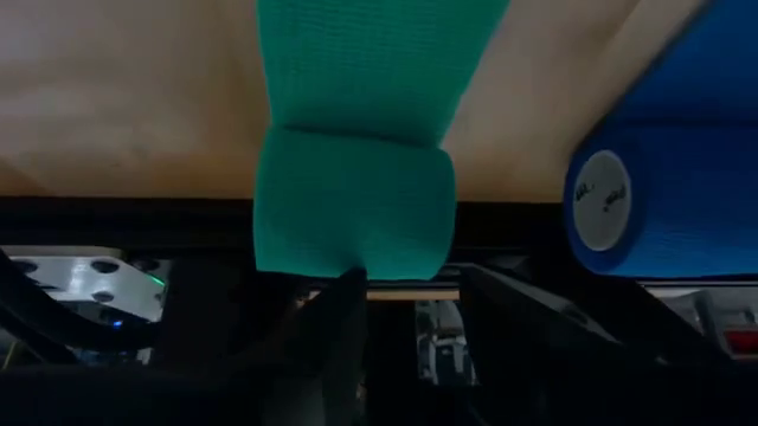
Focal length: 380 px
How much space is there between your fingertips and the roll at (661, 188)? Measure in inches. Round it. Number only.
Answer:
3
